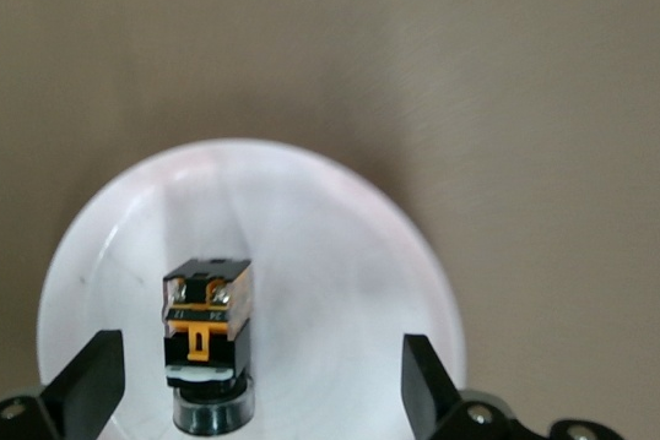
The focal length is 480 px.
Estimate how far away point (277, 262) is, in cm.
20.7
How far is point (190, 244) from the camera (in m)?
0.211
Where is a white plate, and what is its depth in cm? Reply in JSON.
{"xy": [349, 280], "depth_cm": 20.3}
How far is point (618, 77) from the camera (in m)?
0.192
